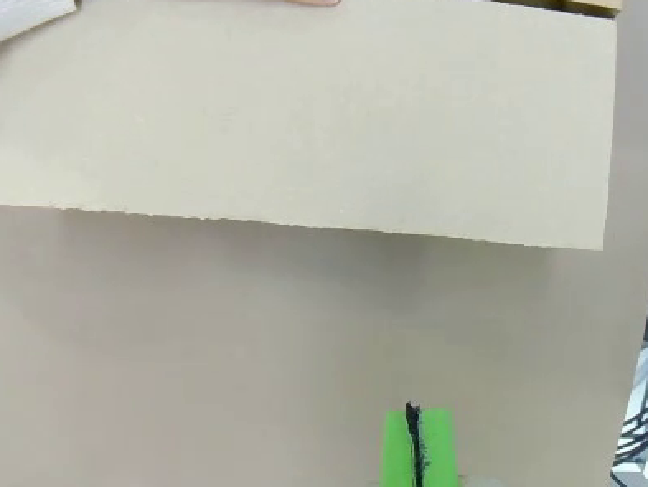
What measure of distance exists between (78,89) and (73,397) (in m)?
0.271

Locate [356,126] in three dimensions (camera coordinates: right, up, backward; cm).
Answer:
(1.6, 5.7, -28.7)

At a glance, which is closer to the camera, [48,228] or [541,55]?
[541,55]

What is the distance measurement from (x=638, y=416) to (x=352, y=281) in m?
0.337

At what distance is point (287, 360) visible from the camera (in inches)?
16.86

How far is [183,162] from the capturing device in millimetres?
296

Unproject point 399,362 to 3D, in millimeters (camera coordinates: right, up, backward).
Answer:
(54, -85, -420)

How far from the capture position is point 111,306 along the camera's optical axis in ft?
1.436

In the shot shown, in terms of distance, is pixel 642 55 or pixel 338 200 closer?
pixel 338 200

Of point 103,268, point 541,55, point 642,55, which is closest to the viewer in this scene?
point 541,55

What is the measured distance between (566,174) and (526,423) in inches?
8.69

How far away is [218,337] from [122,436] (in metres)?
0.127

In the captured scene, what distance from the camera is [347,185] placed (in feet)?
0.953

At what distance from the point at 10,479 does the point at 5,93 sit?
37.1cm

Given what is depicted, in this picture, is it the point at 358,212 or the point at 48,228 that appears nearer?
the point at 358,212

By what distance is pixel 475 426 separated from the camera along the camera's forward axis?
421 millimetres

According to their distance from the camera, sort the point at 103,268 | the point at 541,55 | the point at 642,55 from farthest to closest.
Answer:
the point at 103,268
the point at 642,55
the point at 541,55

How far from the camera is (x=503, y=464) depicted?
1.390 feet

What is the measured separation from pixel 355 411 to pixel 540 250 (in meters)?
0.178

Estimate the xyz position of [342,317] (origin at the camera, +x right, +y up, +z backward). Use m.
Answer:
(0.013, -0.052, -0.419)

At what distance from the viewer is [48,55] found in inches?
11.62

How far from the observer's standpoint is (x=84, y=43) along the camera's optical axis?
293mm

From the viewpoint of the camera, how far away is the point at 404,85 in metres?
0.282
